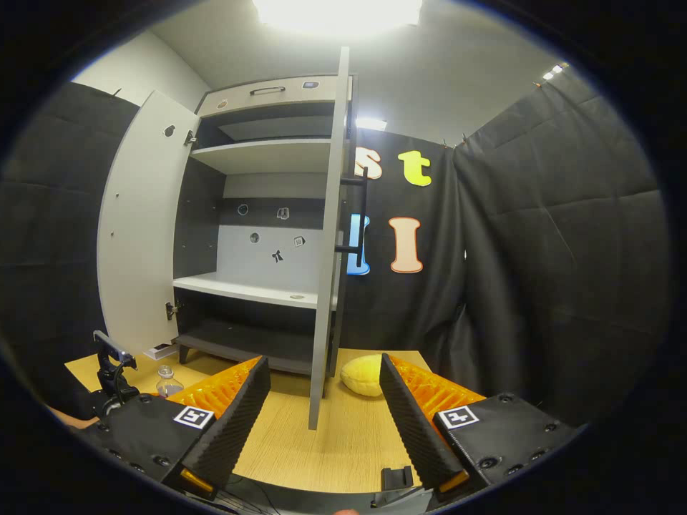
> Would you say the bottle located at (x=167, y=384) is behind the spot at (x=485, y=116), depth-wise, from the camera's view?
no
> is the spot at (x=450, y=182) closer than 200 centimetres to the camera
yes
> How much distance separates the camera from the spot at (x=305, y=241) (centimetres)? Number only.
85.4
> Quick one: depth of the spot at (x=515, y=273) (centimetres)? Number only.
75.6
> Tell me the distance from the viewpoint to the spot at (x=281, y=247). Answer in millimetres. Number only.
852
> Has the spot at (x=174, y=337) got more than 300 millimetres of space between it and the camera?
yes
